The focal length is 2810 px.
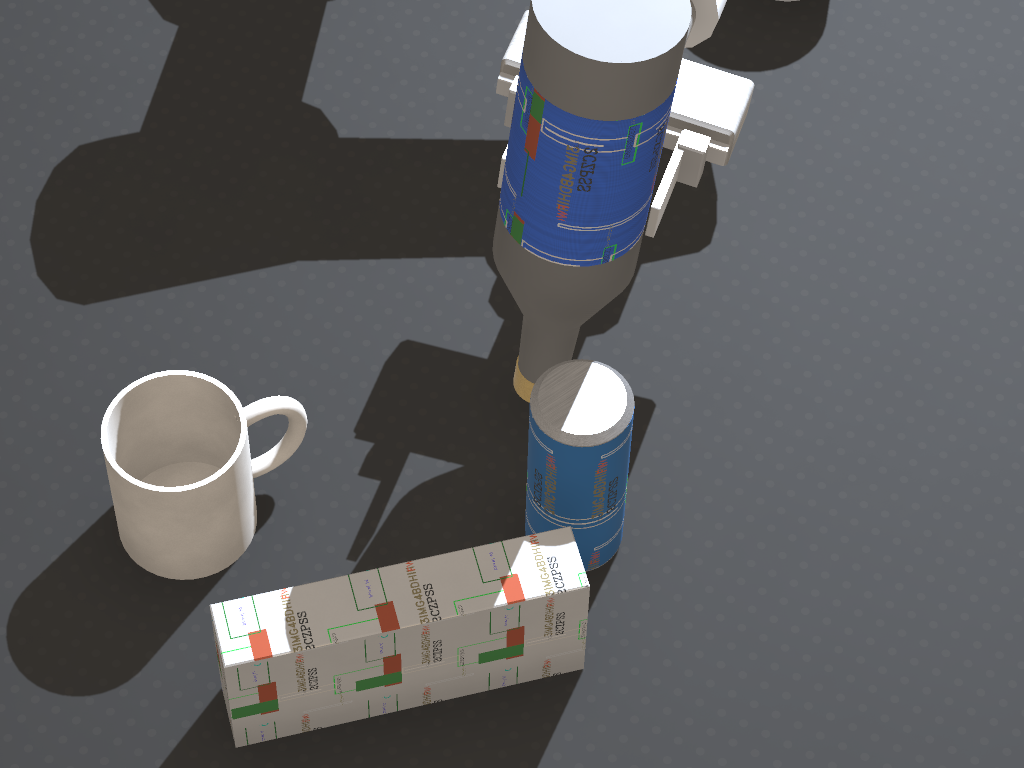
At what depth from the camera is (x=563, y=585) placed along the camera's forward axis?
141.2 cm

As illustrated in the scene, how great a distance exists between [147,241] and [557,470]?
338mm

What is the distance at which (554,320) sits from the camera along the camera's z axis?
147.1cm

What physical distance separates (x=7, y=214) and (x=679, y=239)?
1.294ft

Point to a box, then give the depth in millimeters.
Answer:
(401, 635), 1404 millimeters

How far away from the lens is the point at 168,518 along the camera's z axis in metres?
1.460

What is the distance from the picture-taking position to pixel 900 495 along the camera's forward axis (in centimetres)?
154.9

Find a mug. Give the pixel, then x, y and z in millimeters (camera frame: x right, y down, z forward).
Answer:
[182,450], at (-181, 36, 1540)

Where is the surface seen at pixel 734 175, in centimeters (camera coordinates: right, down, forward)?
(13.2, -12.4, 167.3)

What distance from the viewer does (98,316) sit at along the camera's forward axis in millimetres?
1608

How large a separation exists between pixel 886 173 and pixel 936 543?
10.10 inches

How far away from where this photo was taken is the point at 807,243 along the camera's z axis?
1.646 meters

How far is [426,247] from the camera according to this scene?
164.0cm

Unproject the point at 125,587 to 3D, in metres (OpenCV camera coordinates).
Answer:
(-0.208, 0.109, 1.509)

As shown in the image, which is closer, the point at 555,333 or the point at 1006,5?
the point at 555,333

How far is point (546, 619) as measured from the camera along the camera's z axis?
4.690 ft

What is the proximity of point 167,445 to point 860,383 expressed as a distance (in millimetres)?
391

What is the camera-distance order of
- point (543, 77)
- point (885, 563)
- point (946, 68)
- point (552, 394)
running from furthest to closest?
1. point (946, 68)
2. point (885, 563)
3. point (552, 394)
4. point (543, 77)

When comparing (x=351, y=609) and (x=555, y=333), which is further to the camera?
(x=555, y=333)
